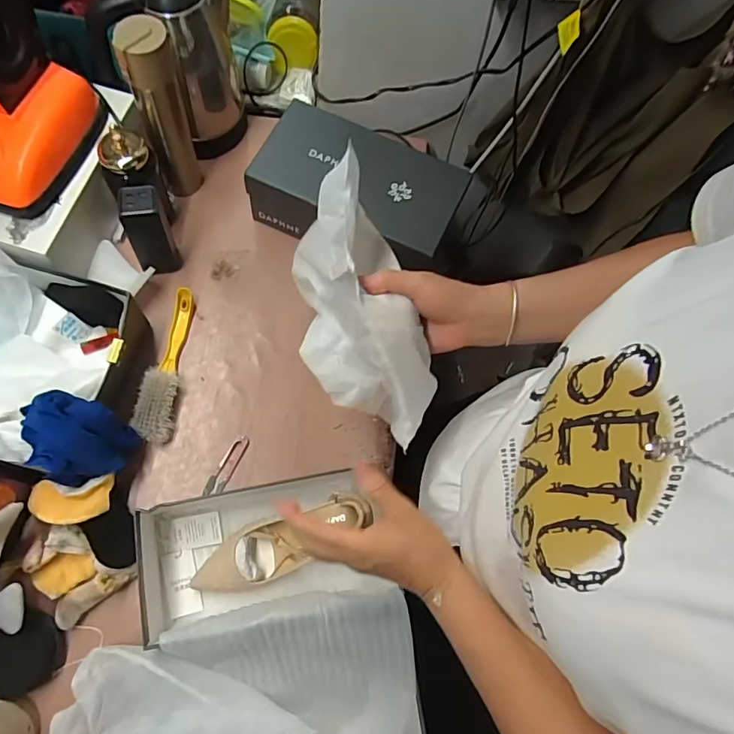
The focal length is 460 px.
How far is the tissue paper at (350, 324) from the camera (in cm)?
42.4
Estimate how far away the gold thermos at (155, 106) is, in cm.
67.4
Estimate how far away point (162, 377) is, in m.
0.664
